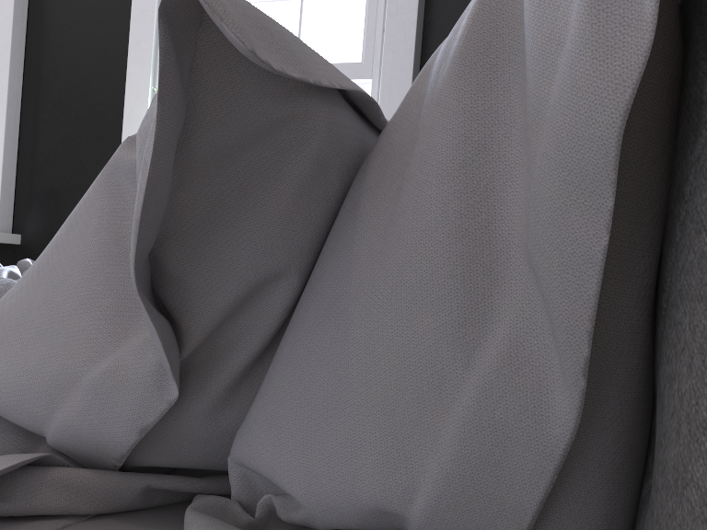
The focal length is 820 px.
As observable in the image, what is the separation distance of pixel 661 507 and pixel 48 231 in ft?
17.9

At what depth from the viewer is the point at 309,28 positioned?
15.5 feet

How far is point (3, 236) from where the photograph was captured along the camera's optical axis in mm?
5296

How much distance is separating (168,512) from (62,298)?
20cm

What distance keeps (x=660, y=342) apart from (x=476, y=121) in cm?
17

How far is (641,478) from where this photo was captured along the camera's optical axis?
523 millimetres

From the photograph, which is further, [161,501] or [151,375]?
[161,501]

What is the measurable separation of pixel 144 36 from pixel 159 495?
15.6 ft

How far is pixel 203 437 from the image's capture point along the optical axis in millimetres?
663

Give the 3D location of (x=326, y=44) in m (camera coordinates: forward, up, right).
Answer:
(4.70, 1.26, -0.16)

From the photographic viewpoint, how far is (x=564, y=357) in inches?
17.4

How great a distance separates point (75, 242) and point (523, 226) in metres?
0.41

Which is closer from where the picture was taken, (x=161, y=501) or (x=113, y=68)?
(x=161, y=501)

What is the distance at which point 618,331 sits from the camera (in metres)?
0.46

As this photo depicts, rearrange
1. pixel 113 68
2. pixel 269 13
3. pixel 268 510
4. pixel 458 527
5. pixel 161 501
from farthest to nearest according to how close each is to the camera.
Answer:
pixel 113 68, pixel 269 13, pixel 161 501, pixel 268 510, pixel 458 527

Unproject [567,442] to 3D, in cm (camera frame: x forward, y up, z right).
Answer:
(45, -10, 12)

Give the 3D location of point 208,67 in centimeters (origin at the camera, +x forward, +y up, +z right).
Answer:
(54, 13, -10)

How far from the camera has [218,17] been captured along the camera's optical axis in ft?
1.44

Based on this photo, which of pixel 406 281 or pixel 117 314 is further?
pixel 117 314

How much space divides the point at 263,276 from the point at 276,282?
0.05 feet

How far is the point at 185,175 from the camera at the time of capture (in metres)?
0.59

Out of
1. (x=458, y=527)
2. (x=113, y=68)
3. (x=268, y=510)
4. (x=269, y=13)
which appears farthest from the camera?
(x=113, y=68)

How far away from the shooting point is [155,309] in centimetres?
58
